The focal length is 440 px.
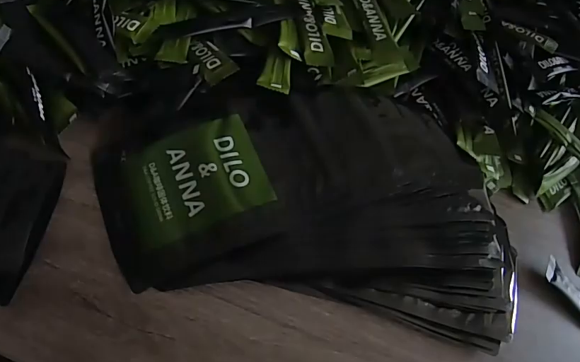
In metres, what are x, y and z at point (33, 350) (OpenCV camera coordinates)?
(-0.177, 0.115, 0.246)

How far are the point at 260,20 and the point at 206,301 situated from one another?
231mm

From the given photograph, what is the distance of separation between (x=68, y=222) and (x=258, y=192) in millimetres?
144

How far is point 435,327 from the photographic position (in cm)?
30.5

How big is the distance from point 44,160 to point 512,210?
411 millimetres

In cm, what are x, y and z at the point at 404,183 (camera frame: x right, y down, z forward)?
(8.2, 0.0, 30.5)

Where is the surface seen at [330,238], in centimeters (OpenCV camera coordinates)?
(2.7, 3.8, 29.1)

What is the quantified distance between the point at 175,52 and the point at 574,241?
421 mm

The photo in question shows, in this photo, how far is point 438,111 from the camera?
1.263 feet

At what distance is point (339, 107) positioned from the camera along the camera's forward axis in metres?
0.34

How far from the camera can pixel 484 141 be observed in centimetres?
36.2

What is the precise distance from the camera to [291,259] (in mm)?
287

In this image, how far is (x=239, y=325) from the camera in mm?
286

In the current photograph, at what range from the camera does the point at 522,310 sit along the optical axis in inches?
12.77

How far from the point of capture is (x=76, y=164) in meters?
0.31

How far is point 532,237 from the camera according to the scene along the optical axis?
14.57 inches
